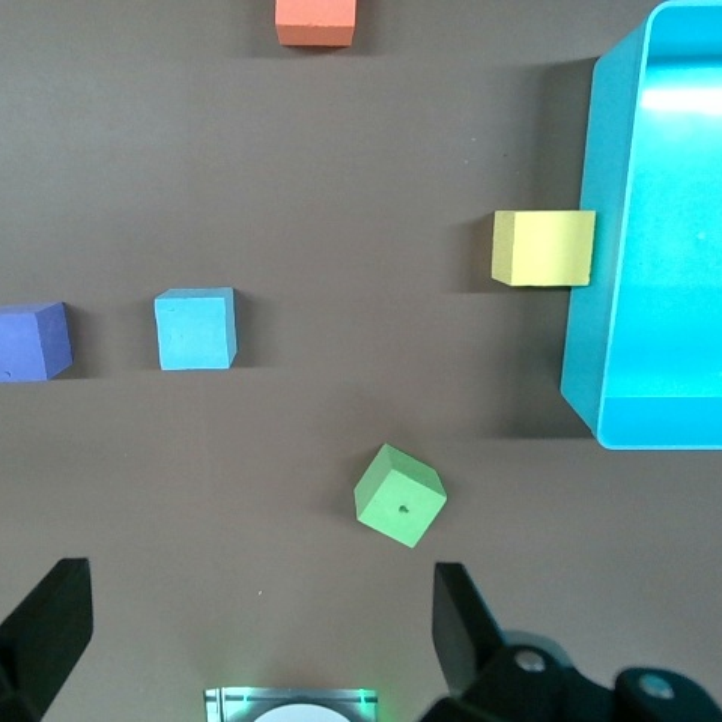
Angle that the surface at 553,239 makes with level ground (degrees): 2°
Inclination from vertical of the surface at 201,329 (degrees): 90°
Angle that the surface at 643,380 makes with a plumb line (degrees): 89°
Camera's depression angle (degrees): 75°
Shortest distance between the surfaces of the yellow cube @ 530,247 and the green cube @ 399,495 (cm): 17.9 cm
